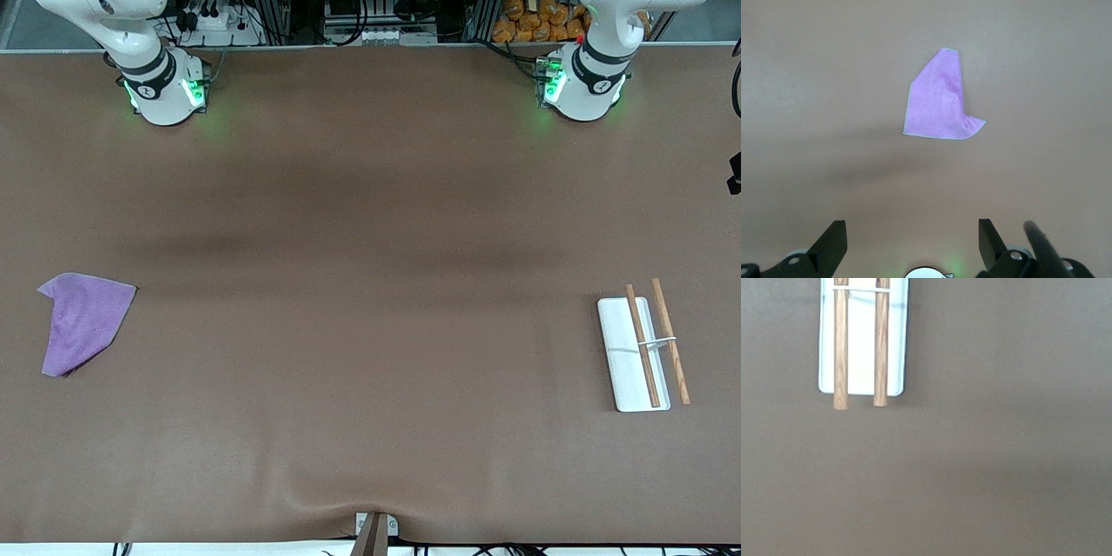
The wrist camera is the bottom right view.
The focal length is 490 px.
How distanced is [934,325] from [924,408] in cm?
10.5

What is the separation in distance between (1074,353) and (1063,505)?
195mm

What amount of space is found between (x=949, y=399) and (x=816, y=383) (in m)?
0.168

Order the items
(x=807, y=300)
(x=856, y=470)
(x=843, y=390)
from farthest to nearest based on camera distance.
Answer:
(x=856, y=470)
(x=807, y=300)
(x=843, y=390)

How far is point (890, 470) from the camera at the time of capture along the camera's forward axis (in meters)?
0.633

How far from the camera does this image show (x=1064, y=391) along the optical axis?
2.070ft

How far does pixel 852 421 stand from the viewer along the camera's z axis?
2.031 feet

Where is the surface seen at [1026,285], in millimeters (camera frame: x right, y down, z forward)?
(119, -161, 605)

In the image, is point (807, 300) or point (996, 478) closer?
point (807, 300)

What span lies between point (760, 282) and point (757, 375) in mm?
116

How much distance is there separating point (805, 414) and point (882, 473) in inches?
4.93

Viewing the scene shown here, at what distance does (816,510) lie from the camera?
636mm

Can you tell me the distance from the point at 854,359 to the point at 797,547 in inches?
10.48

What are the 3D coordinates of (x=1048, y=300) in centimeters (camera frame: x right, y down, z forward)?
(14.7, -14.3, 61.0)

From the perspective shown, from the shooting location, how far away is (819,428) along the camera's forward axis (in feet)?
2.027

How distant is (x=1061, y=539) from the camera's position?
66.3 centimetres

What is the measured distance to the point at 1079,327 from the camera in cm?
61.8

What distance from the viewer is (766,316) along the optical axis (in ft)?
1.934

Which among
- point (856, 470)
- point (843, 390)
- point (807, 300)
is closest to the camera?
point (843, 390)

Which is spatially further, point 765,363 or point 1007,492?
point 1007,492

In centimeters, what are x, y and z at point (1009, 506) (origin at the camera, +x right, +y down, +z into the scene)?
(10.7, 11.7, 65.1)

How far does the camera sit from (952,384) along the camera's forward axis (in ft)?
2.034

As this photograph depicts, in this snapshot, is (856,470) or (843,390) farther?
(856,470)
